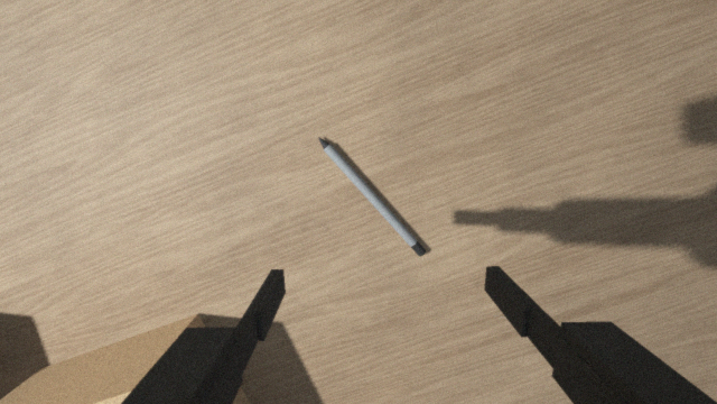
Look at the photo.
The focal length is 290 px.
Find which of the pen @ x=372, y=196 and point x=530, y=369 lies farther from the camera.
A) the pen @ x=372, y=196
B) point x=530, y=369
B
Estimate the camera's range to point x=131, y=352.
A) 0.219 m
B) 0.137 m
A
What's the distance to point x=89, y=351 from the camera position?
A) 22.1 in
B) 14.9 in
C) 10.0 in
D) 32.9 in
C
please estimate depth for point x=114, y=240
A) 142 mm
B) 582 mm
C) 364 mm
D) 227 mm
D
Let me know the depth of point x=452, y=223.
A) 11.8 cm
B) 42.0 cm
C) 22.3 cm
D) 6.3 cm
C
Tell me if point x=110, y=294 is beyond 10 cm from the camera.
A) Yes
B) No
A
